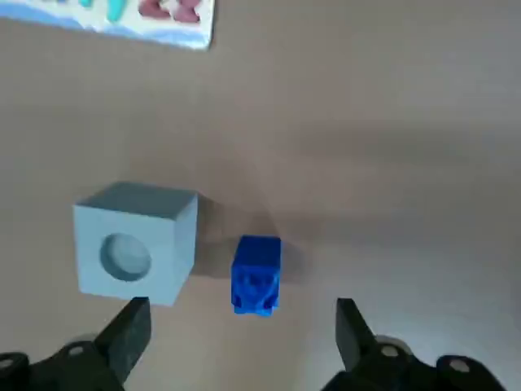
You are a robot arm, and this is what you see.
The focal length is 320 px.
The physical width of the block @ (134, 228) comes out to 4.6 in.
To fit around the round hollow @ (125, 257), the fingers should spread 1.9 in.
In this image, the depth of the round hollow @ (125, 257) is roughly 11.7 in.
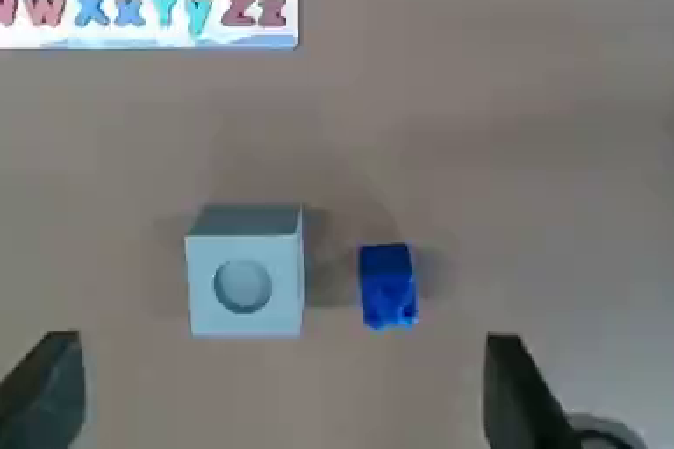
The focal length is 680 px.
In this image, the depth of the block @ (244, 255) is roughly 21.9 in.
